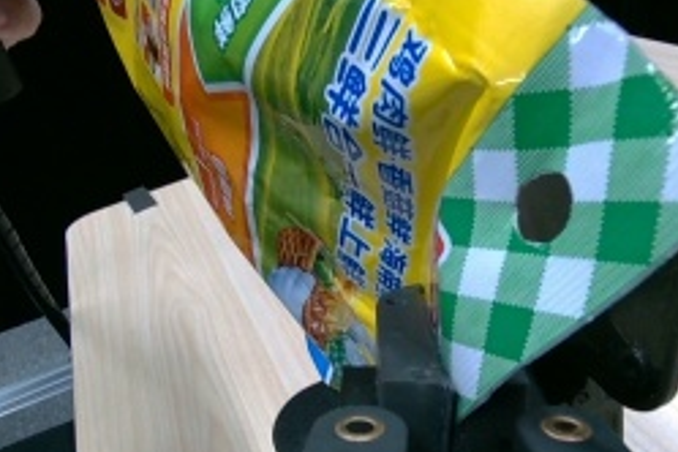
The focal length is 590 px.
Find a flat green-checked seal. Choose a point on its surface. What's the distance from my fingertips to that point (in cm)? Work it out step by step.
Where the fingertips would meet: pixel (424, 330), depth ≈ 11.2 cm
Flat green-checked seal: pixel (565, 227), depth ≈ 6.8 cm
Forward = object depth − fingertip depth = 6.8 − 11.2 = -4.4 cm
Right of the fingertips ≈ 1.3 cm
Down from the fingertips ≈ -1.4 cm
Distance = √(forward² + right² + down²) = √((-4.4)² + 1.3² + (-1.4)²) = 4.8 cm
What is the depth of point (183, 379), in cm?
32.5
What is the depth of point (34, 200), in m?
1.15
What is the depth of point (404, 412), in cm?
7.9
